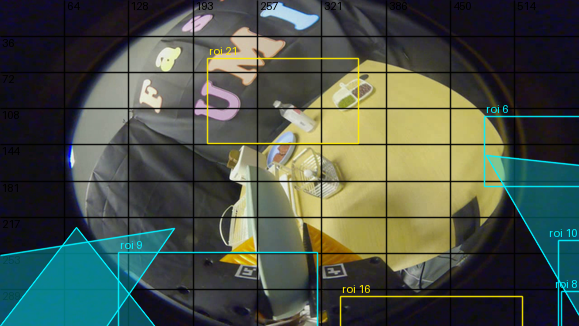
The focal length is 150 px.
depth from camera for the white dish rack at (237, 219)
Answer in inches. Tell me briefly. 28.6 inches or so.
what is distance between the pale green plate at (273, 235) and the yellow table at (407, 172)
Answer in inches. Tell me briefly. roughly 10.9 inches
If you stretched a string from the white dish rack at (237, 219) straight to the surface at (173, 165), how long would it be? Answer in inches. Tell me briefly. About 27.3 inches apart.
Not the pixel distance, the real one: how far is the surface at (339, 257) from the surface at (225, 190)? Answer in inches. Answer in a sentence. The distance is about 43.7 inches.
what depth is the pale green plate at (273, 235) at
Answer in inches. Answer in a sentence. It's roughly 3.0 inches from the lens.
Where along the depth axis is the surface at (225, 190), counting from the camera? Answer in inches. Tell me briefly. Maybe 41.0 inches.
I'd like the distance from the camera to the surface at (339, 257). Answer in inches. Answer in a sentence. The surface at (339, 257) sits about 3.1 inches away.
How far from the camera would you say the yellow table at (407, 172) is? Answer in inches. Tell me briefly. Approximately 8.8 inches.
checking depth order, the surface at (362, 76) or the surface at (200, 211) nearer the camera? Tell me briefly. Closer: the surface at (362, 76)
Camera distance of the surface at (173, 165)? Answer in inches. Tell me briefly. Depth: 33.1 inches.
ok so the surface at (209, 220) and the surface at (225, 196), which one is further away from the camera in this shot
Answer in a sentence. The surface at (225, 196) is the more distant one.
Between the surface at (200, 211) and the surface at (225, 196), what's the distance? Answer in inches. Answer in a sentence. It comes to 9.6 inches.
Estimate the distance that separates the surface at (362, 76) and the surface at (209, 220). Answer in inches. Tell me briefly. Looks like 50.3 inches.
